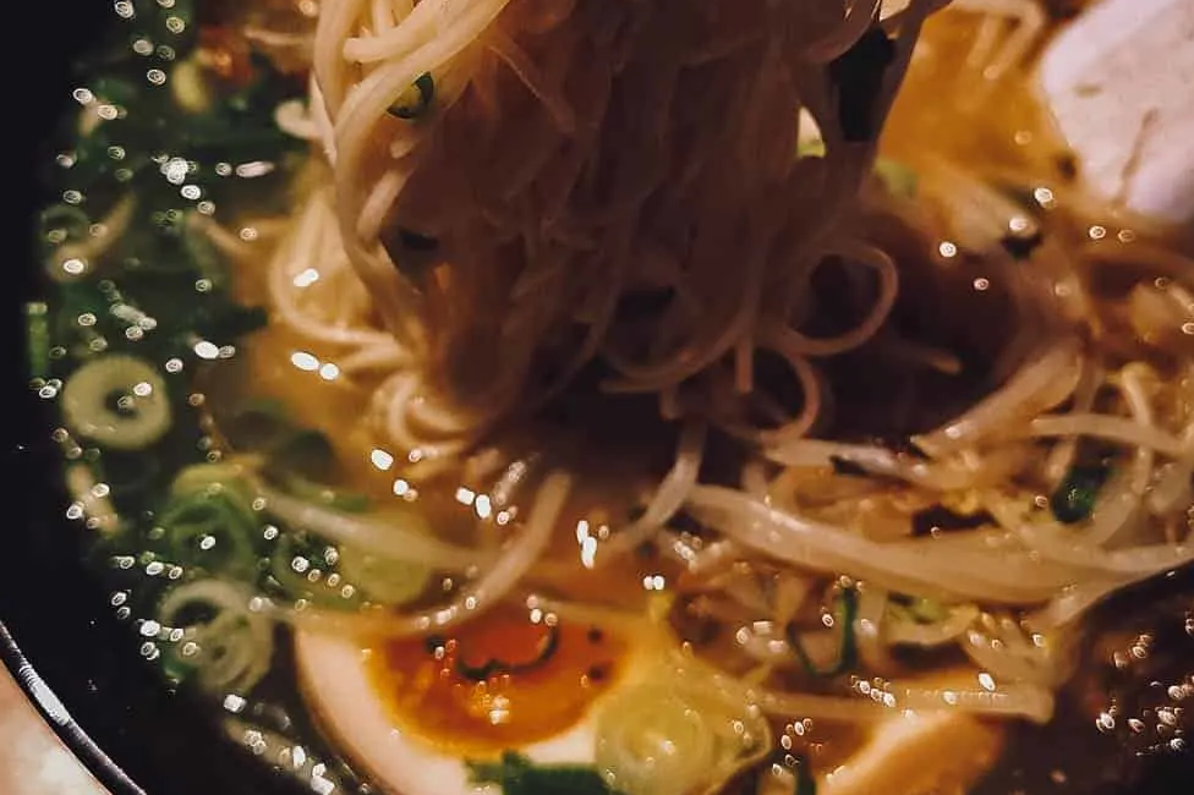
[request] How far away from the viewer does the egg white sit?
[reply] 27.0 cm
